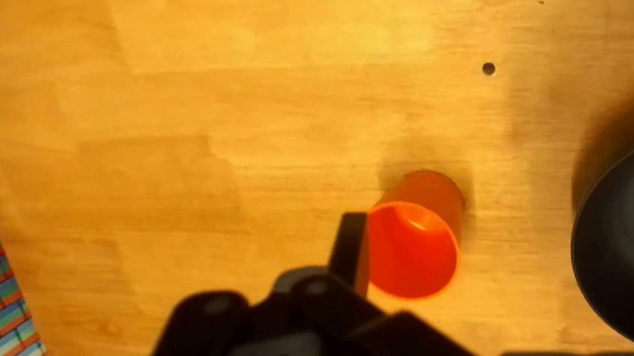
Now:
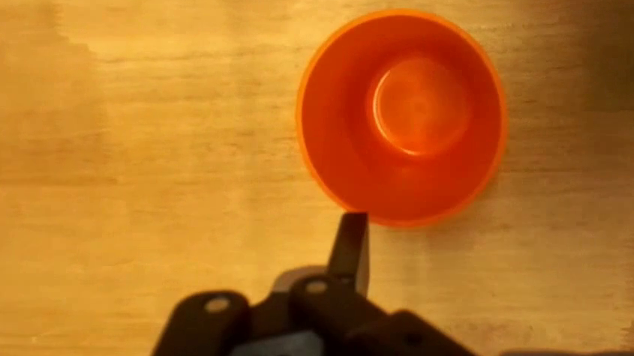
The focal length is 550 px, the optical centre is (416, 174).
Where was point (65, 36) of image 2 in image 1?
[215, 152]
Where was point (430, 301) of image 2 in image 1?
[438, 308]
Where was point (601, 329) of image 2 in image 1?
[542, 329]
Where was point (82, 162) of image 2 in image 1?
[229, 221]
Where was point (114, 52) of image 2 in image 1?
[244, 163]
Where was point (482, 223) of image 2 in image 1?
[468, 268]
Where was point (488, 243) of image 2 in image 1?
[472, 278]
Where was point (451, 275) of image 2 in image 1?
[450, 295]
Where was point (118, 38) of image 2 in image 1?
[245, 155]
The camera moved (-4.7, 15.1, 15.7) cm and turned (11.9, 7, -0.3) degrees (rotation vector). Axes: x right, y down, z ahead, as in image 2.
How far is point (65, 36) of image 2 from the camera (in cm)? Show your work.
Match in image 1: (215, 152)
Lens distortion: small
Without the rotation = (215, 152) rotated by (-11.9, -7, 0.3) degrees = (131, 268)
Parallax in y = 268 - 36 = 232 px
Pixels from centre = 268 - 174 = 94 px
Depth = (focal length * move down - pixels from centre * move ahead) / parallax = (550 * 15.1 - 94 * 15.7) / 232 = (8305 - 1475.8) / 232 = 6829.2 / 232 = 29.4 cm
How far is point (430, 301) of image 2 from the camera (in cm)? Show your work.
Match in image 1: (438, 308)
Lens distortion: small
Without the rotation = (438, 308) rotated by (-11.9, -7, 0.3) degrees = (368, 438)
Parallax in y = 438 - 301 = 137 px
Pixels from centre = 438 - 174 = 264 px
Depth = (focal length * move down - pixels from centre * move ahead) / parallax = (550 * 15.1 - 264 * 15.7) / 137 = (8305 - 4144.8) / 137 = 4160.2 / 137 = 30.4 cm
